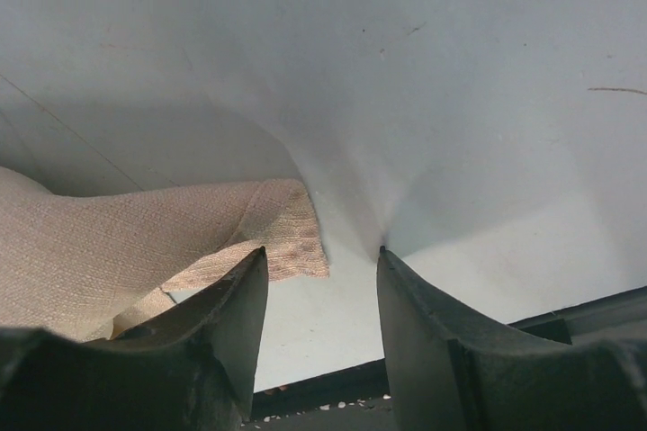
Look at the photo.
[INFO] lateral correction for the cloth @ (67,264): Left
